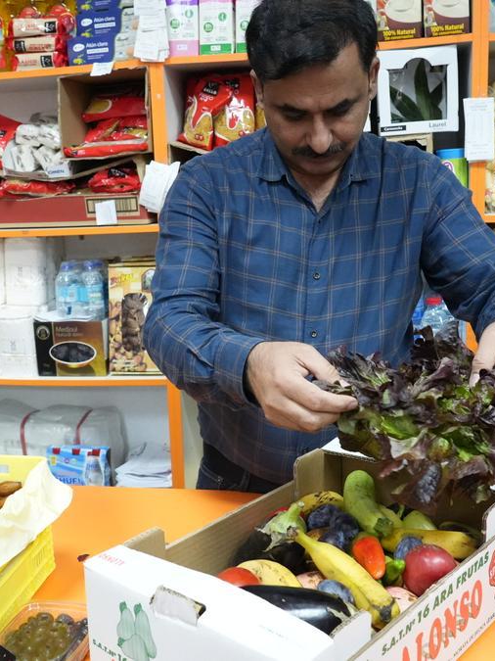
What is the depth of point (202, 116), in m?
2.562
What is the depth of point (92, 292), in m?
2.779
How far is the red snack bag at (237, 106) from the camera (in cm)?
253.7
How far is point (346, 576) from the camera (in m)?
0.992
